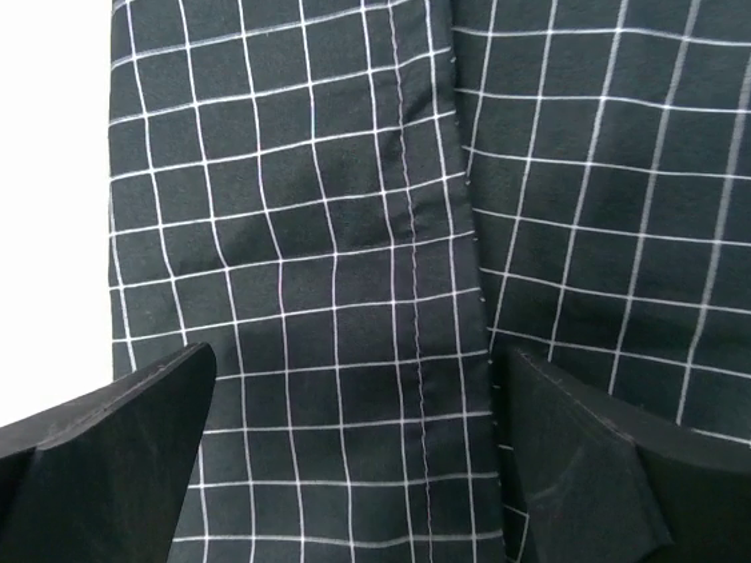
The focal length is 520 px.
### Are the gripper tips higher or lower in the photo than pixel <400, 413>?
higher

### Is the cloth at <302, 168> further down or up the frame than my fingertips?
up

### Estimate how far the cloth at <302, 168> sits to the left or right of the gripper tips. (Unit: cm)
1.6 left

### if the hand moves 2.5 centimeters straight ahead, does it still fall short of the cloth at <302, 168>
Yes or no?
yes

